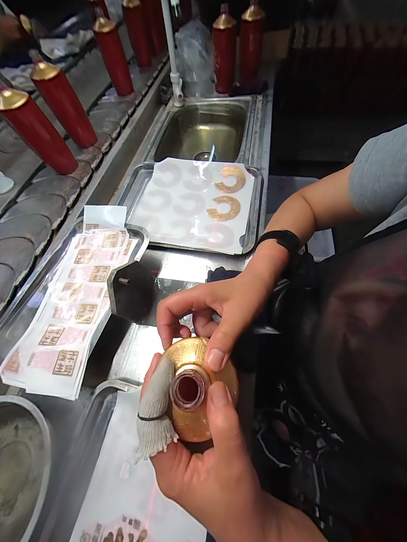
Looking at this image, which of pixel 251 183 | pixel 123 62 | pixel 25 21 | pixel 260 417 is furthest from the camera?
pixel 25 21

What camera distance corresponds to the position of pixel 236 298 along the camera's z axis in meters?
0.19

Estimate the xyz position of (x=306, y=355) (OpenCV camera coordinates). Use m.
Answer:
(0.175, 0.142, 0.304)

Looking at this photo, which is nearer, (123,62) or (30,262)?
(30,262)

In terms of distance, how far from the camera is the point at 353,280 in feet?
0.72

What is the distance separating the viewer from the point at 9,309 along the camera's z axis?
0.35 metres

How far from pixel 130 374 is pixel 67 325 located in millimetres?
145

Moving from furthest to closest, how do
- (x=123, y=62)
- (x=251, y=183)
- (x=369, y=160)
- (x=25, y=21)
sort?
(x=25, y=21)
(x=123, y=62)
(x=251, y=183)
(x=369, y=160)

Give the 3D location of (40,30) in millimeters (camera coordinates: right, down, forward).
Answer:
(-775, -1142, 852)

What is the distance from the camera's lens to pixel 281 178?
108.5 centimetres

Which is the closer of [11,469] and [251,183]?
[11,469]

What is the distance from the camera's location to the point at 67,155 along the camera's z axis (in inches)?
20.65

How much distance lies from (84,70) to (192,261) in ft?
3.79

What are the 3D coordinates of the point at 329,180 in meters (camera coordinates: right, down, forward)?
(0.197, -0.141, 0.280)

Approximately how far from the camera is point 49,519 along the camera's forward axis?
240 mm

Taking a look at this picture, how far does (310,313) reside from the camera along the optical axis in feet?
0.97

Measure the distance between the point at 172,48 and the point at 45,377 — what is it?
2.950 feet

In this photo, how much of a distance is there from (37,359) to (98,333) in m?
0.11

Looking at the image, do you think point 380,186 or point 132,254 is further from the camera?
point 132,254

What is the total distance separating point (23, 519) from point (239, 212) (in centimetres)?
63.9

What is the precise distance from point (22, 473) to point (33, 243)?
439mm

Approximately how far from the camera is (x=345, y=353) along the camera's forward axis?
231mm

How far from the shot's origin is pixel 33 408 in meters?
0.27
